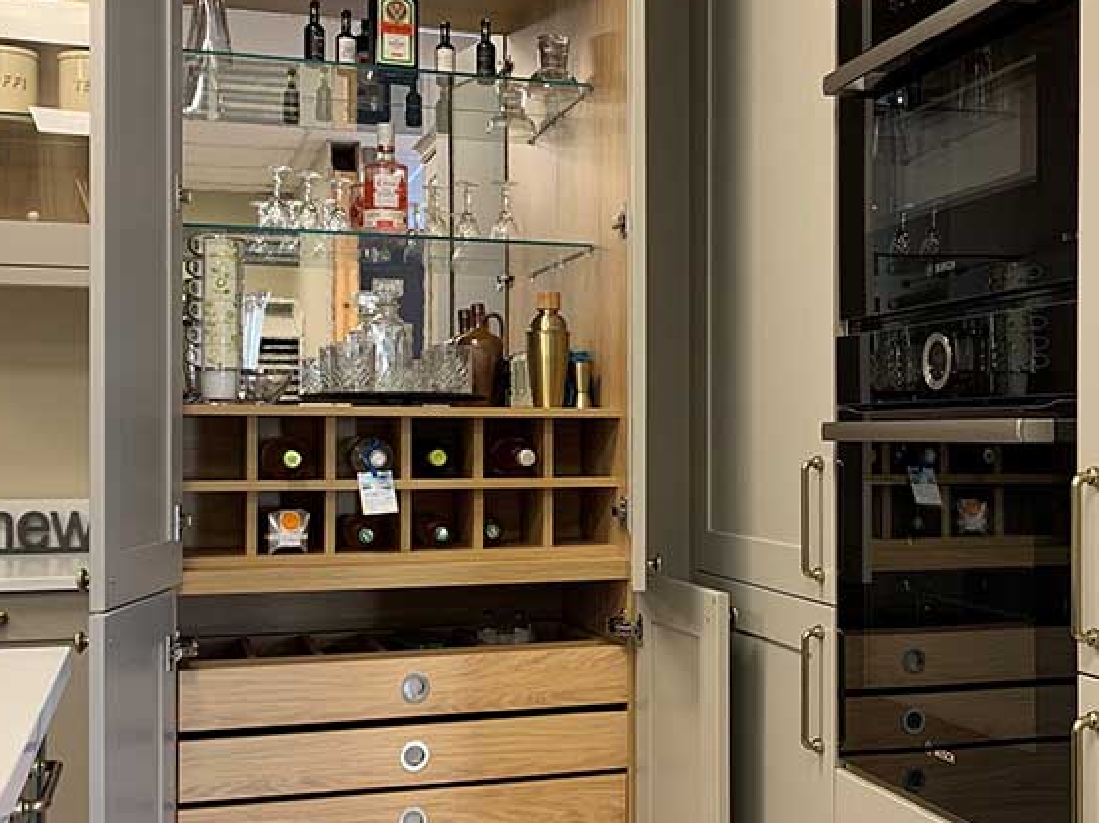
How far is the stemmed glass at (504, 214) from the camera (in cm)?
264.3
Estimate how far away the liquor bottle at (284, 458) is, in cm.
233.6
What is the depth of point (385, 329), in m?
2.463
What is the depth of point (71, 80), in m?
2.400
